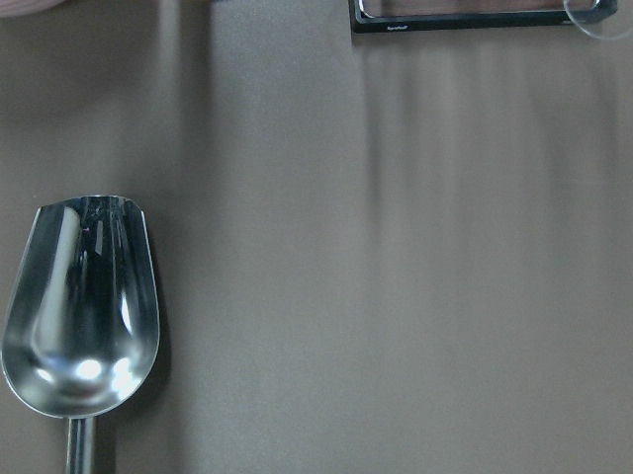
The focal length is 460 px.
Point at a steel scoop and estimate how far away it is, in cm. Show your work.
Position in the image: (80, 341)
Opposite edges: (66, 417), (108, 195)
Apparent span = √((108 - 66)² + (417 - 195)²) = 226 px
Physical span ≈ 14.7 cm
Depth = focal length · physical span / apparent span = 460 · 14.7 / 226 = 29.9 cm
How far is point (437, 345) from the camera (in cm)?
35.8
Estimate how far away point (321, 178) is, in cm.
34.9
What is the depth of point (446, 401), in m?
0.36
